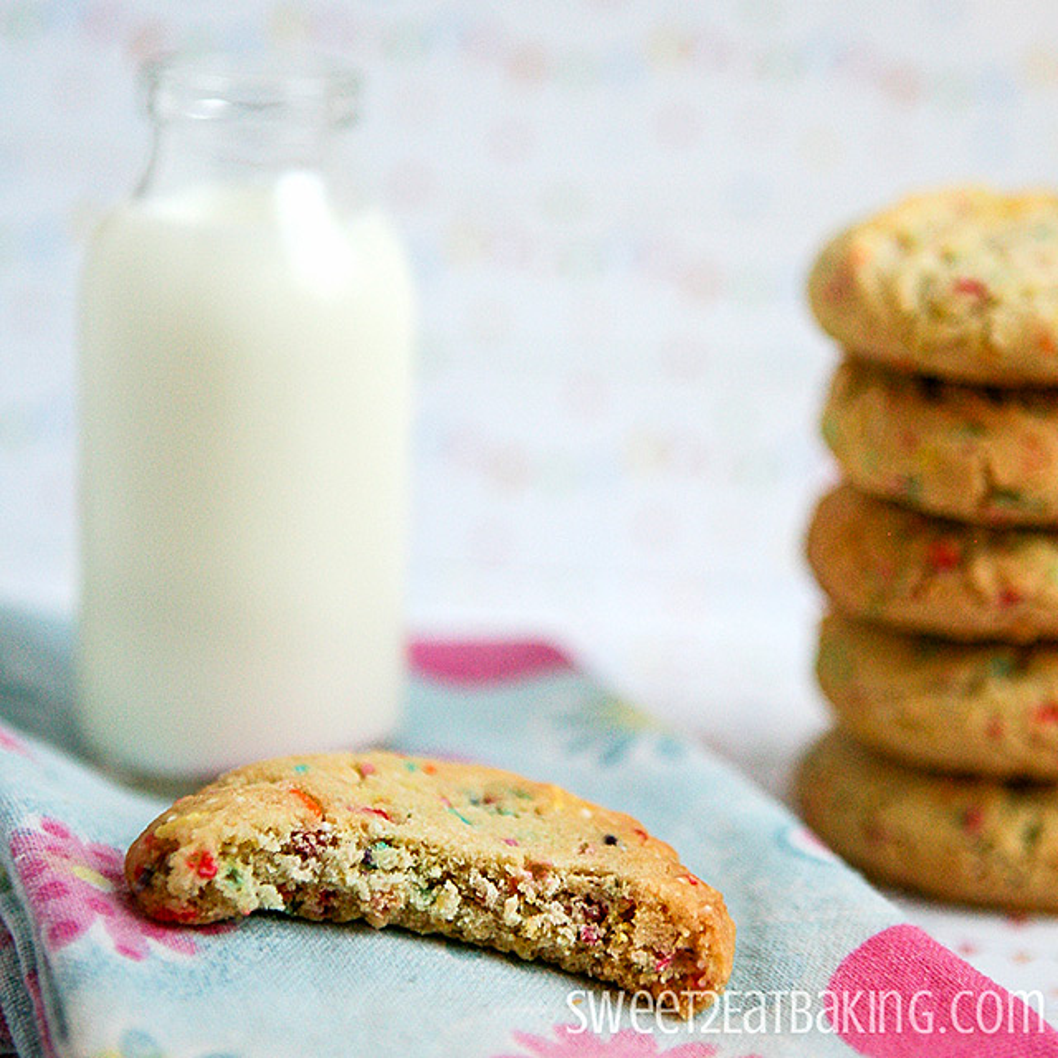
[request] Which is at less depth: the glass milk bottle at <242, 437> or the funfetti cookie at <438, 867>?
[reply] The funfetti cookie, it seems.
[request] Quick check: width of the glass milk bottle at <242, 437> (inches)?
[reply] It measures about 2.0 in.
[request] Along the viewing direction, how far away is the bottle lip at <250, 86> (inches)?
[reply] The bottle lip at <250, 86> sits about 14.5 in away.
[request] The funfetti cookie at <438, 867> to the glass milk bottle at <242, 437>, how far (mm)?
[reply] Roughly 95 mm in a straight line.
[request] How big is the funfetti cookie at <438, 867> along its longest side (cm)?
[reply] Looks like 7.6 cm.
